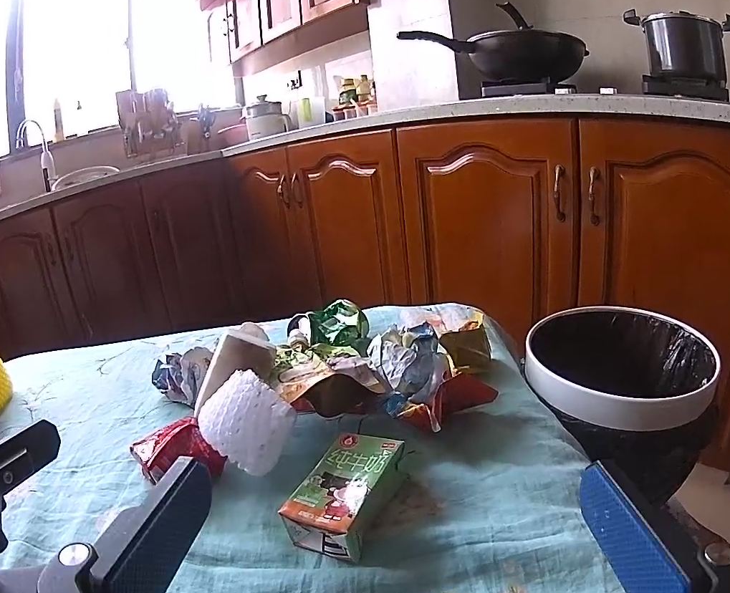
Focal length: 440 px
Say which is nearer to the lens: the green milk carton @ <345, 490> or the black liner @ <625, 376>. The green milk carton
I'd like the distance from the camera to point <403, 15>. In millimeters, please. 1216 mm
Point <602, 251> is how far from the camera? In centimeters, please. 76.9 cm
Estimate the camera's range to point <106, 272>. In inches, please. 55.2 in
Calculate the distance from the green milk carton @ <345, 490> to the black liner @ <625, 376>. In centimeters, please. 37.7 cm
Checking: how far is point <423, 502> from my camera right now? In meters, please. 0.259 m
